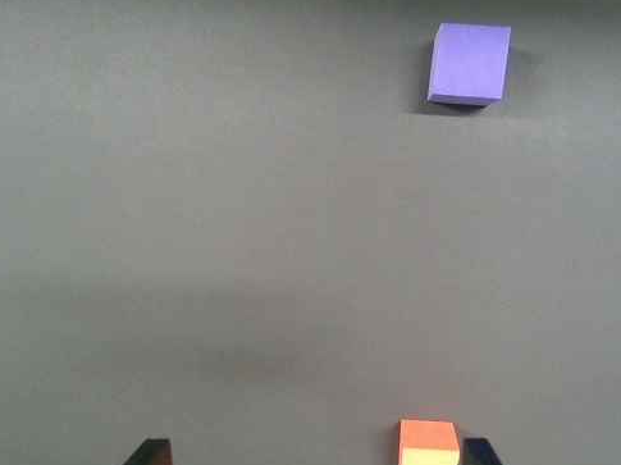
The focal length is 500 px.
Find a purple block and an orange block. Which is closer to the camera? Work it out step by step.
Purple block: at (469, 67), depth ≈ 44.0 cm
Orange block: at (429, 445), depth ≈ 53.2 cm
Depths: 44.0 < 53.2
Answer: purple block
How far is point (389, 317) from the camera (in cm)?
55.5
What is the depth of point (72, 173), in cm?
55.0
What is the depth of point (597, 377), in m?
0.55
